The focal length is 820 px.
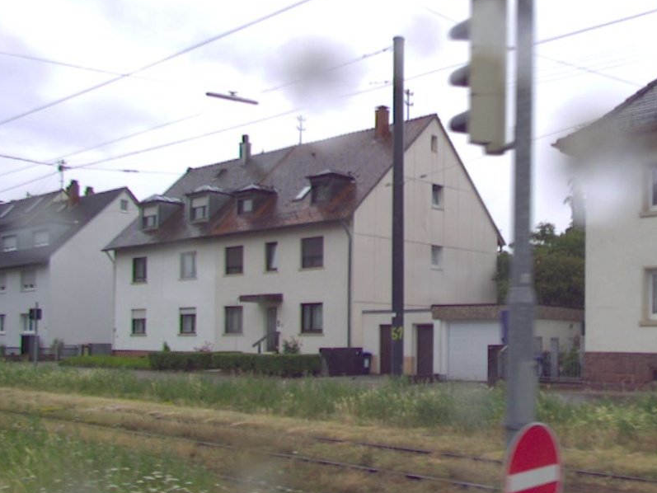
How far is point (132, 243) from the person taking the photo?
156ft

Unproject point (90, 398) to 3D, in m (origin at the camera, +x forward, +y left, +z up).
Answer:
(21.03, 5.70, -3.63)

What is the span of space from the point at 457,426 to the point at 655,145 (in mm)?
11316

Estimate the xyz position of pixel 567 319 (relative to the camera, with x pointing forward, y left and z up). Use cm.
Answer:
(2753, -825, -240)

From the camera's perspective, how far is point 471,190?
130ft

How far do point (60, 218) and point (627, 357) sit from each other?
49.5m

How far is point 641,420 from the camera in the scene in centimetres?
1110

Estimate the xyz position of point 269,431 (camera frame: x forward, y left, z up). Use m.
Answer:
(12.80, 0.89, -2.76)

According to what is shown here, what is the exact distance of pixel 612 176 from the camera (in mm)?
21606

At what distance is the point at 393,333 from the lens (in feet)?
108

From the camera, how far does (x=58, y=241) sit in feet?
189

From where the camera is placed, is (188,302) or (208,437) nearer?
(208,437)

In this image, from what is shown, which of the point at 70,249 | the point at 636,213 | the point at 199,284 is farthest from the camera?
the point at 70,249

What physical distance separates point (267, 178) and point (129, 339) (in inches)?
472

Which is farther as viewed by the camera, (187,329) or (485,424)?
(187,329)

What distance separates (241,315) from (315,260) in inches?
226

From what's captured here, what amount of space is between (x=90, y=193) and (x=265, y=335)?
3111 centimetres

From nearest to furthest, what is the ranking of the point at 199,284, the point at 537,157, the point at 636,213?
the point at 537,157
the point at 636,213
the point at 199,284

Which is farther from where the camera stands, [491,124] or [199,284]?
[199,284]

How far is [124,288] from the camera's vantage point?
48229 mm

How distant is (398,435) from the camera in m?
12.2

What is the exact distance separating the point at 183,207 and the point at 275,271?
11.6 metres

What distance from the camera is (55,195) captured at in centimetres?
6766
